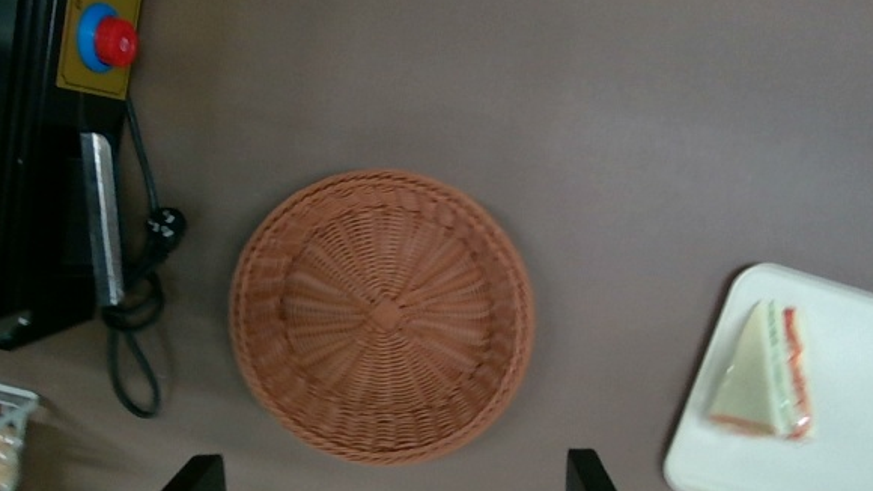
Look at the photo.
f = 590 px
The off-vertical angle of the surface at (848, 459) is 89 degrees.
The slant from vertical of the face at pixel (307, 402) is 43 degrees.
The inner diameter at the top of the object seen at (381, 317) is 278 millimeters.
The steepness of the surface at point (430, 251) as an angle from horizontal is 3 degrees.
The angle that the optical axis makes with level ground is 82 degrees.
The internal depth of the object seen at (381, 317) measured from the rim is 43 millimeters.
